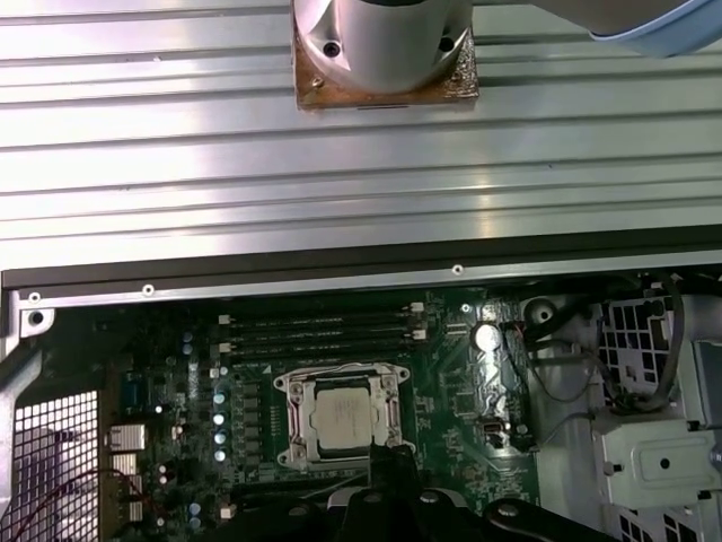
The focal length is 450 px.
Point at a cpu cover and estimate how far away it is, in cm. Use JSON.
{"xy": [295, 417], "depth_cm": 33.0}
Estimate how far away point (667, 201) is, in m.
0.39
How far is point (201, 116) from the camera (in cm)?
39.1
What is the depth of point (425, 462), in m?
0.34
